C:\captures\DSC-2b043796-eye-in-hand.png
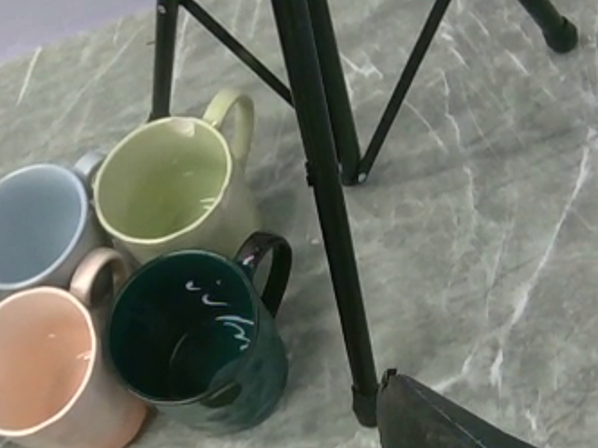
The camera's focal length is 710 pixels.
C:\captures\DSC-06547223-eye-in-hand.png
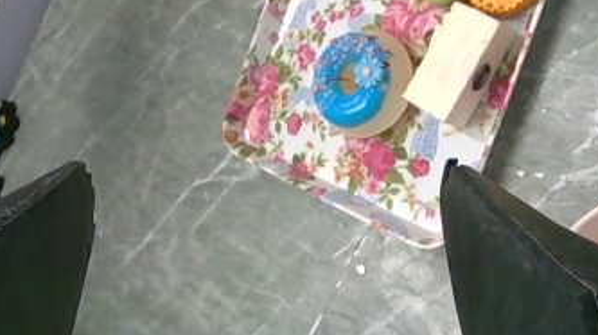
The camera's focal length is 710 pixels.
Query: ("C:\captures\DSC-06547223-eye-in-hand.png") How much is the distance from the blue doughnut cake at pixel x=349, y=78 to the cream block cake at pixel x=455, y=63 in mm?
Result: Approximately 73 millimetres
